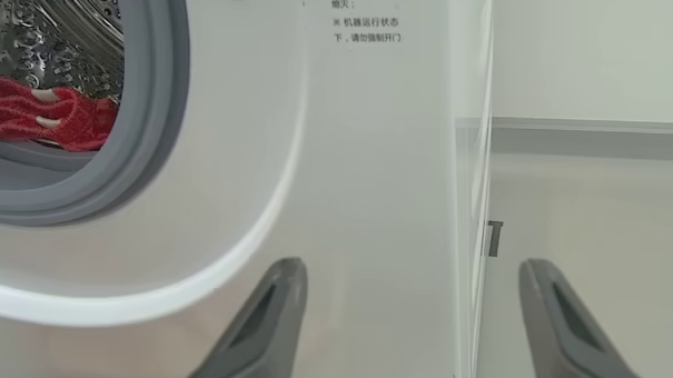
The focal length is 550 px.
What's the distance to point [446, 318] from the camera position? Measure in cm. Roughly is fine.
Somewhere near 29 cm.
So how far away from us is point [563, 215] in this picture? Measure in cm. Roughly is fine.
The camera is 73 cm from point [563, 215].
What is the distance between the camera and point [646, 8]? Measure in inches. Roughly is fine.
Estimated at 27 in.
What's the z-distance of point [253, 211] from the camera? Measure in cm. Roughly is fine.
About 30 cm from the camera.
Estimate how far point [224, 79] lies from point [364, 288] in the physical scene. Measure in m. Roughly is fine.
Roughly 0.13 m.
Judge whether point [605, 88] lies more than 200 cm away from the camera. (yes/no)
no
